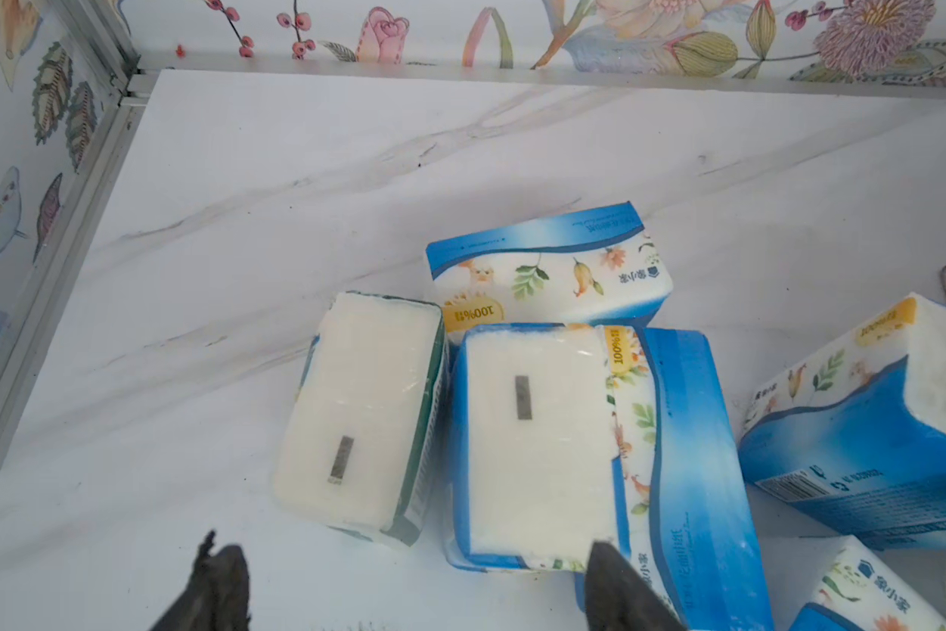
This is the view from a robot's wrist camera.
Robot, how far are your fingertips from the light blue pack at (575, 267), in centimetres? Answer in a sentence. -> From the end effector fingertips to the light blue pack at (575, 267) it is 21.9 cm.
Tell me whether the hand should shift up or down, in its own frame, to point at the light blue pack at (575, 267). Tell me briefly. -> You'd move down.
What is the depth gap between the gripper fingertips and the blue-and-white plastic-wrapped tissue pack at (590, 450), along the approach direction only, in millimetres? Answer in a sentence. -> The axial distance from the jaws to the blue-and-white plastic-wrapped tissue pack at (590, 450) is 94 mm.
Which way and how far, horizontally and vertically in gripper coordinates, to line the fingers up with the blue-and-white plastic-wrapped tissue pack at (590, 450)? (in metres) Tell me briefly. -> You'd move 0.069 m to the right and 0.061 m down.
